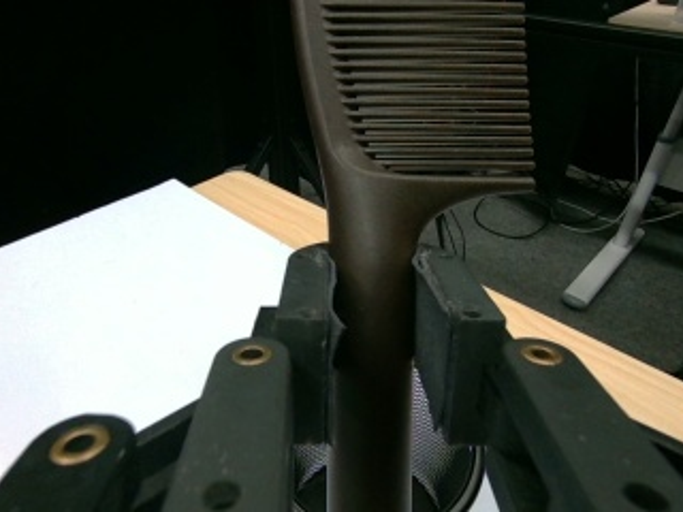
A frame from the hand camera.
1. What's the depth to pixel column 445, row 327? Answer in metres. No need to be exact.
0.08
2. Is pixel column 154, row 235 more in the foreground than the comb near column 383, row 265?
no
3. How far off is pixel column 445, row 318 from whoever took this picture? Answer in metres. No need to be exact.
0.08
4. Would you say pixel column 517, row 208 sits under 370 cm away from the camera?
yes
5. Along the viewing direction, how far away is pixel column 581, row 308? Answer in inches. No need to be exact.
52
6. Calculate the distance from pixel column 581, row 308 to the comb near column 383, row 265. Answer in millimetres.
1391
